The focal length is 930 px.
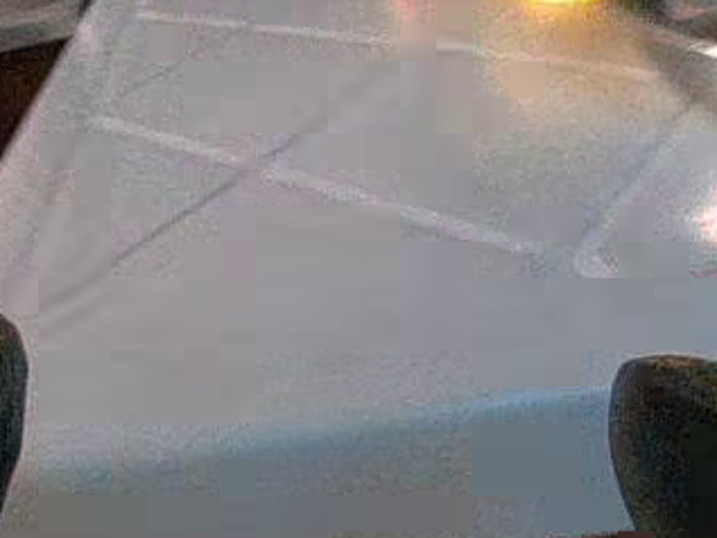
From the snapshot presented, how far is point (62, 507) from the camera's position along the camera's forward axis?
0.185 meters

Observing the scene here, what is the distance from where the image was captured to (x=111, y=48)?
45.4 centimetres

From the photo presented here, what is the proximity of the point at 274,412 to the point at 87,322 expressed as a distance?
66 mm

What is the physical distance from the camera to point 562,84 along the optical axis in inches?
12.39

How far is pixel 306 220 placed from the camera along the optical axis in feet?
0.847

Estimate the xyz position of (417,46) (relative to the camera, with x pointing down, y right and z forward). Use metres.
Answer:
(-0.088, 0.022, 0.374)

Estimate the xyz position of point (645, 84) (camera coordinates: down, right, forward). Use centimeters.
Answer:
(-5.8, 8.9, 30.3)

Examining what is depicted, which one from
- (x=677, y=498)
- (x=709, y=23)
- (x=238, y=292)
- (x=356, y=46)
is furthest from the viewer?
(x=356, y=46)

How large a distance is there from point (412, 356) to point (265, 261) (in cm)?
6.0

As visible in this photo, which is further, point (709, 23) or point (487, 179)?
point (709, 23)

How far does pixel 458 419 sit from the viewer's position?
183mm

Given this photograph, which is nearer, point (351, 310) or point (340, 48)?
point (351, 310)

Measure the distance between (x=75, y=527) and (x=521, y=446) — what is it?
9.4 cm

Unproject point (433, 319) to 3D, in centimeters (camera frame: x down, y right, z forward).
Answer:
(1.1, 1.6, 20.7)

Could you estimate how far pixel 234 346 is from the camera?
208 millimetres

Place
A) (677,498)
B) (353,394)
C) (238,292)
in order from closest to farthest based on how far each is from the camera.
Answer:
(677,498) < (353,394) < (238,292)

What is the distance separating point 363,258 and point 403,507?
0.069 meters

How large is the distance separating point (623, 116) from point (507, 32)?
98 millimetres

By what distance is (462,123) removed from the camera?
30.1 centimetres

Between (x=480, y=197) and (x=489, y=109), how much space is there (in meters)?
0.061

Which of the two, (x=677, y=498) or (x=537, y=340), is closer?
(x=677, y=498)

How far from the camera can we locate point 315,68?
372mm

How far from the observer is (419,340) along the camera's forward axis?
201mm
